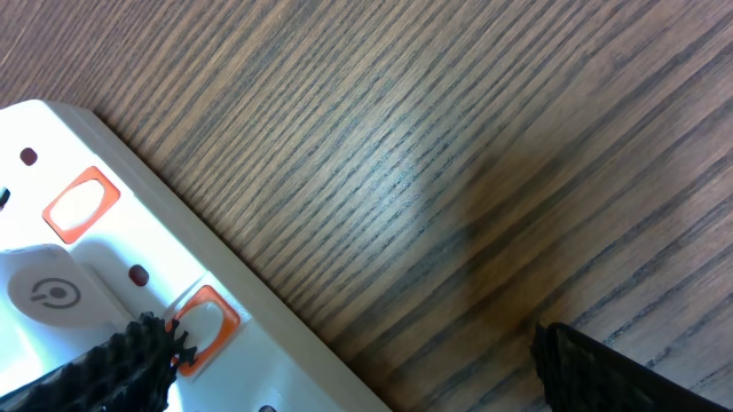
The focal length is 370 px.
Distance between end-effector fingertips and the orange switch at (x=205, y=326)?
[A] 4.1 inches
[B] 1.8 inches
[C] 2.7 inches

[B]

